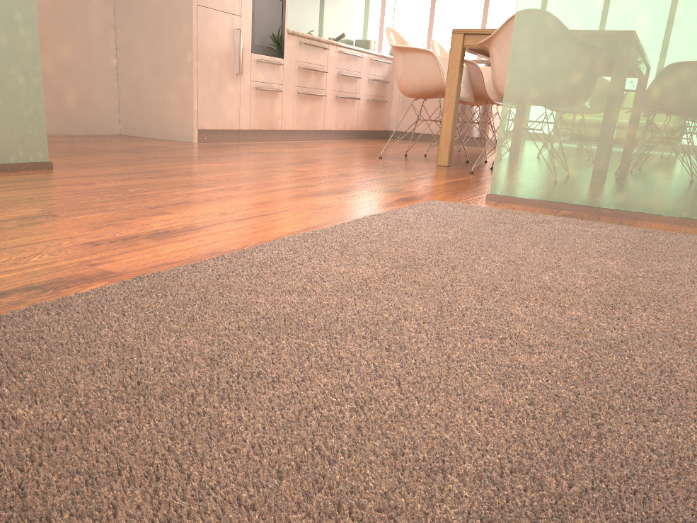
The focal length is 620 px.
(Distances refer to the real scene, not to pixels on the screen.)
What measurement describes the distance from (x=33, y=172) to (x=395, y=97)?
5.61 metres

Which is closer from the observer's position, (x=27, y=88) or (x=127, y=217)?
(x=127, y=217)

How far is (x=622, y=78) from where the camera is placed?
229cm

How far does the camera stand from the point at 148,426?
0.56 meters

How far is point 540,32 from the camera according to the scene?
2.39 metres

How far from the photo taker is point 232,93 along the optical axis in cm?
489

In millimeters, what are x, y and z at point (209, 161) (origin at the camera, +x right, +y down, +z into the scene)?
(-723, -516, 3317)

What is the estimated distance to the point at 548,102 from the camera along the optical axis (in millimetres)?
2413

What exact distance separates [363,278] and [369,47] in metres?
7.16

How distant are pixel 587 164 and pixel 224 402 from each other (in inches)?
82.1

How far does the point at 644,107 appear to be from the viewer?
2.27m

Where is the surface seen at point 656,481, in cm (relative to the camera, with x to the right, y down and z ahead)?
(27, 20, 54)

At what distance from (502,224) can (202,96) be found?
328 cm

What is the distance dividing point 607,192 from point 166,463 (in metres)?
2.20

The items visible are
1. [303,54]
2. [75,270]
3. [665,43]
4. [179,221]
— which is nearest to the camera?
[75,270]

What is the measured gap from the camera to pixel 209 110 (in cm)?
468

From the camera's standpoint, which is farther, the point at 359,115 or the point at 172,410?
the point at 359,115

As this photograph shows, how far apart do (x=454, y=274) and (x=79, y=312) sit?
69 cm

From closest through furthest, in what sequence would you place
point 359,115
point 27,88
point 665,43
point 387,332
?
point 387,332 < point 665,43 < point 27,88 < point 359,115

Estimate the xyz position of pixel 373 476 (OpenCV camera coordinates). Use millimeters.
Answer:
(22, 183, 516)

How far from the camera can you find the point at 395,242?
1501mm

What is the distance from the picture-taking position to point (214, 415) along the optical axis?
60 cm

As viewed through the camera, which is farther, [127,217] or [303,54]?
[303,54]
